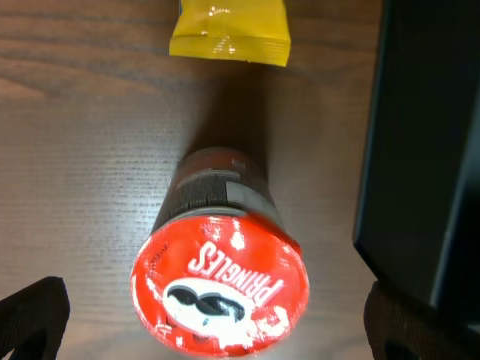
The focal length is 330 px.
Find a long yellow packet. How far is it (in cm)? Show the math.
Position in the image: (228, 29)
Endpoints: (177, 23), (288, 33)
Apparent size = √((288 − 177)² + (33 − 23)²) = 111 px
Actual size ≈ 6.0 cm
Distance = focal length × actual size ÷ apparent size = 330 × 6.0 ÷ 111 = 17.8 cm
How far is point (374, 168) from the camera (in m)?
0.205
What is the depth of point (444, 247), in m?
0.144
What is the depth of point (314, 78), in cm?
19.7
